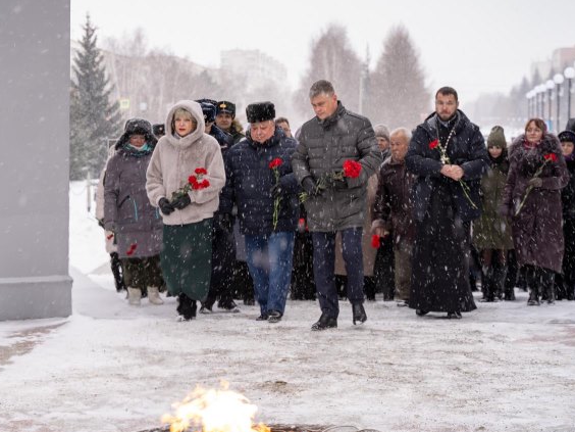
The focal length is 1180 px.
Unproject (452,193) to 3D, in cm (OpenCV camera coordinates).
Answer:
(148, -20, 1077)

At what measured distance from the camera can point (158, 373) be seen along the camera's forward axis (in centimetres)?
783

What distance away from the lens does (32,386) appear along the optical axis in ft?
24.1

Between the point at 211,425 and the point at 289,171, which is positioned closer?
the point at 211,425

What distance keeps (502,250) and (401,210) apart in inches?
44.4

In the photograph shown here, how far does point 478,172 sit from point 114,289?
5165 mm

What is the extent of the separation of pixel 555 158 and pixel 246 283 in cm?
334

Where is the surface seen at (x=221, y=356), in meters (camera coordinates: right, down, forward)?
(-0.48, 1.02, 8.55)

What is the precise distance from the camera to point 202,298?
34.6 feet

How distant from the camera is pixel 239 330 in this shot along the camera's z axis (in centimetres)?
999

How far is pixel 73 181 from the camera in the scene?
50.5 meters

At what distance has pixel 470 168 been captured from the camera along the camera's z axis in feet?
34.4

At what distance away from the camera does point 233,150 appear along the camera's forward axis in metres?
11.0

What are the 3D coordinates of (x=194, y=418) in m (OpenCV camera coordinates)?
(-0.42, 0.92, 5.35)

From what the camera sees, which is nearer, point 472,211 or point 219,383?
point 219,383

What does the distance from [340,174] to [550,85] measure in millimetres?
52198

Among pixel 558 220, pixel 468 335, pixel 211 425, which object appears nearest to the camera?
pixel 211 425

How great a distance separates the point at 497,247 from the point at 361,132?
288 cm

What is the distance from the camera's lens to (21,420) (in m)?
6.35

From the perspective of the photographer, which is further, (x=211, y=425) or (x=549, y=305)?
(x=549, y=305)

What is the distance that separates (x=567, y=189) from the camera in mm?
12445

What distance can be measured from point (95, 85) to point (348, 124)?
4638 cm

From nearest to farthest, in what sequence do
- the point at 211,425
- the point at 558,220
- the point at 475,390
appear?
the point at 211,425 < the point at 475,390 < the point at 558,220
